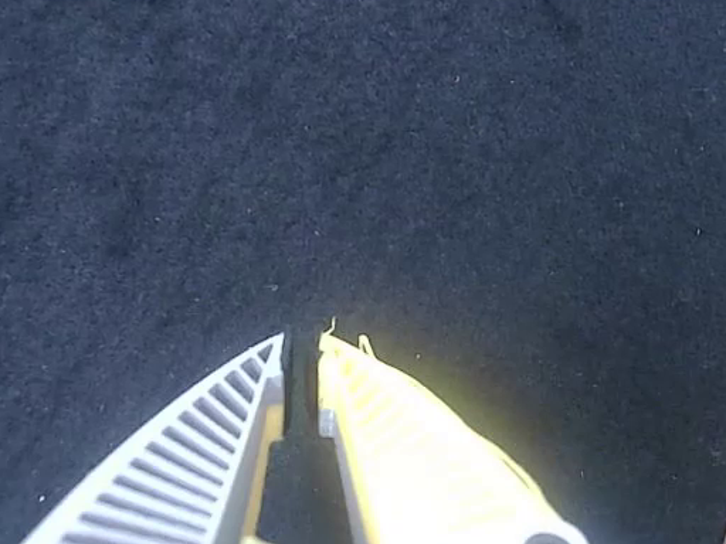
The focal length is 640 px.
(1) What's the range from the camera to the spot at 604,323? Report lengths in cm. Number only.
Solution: 18
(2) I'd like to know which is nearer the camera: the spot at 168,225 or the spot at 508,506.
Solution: spot at 508,506
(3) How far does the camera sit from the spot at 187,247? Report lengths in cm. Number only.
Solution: 17
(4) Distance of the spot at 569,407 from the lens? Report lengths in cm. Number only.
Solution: 17
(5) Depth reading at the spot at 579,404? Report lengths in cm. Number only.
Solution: 17
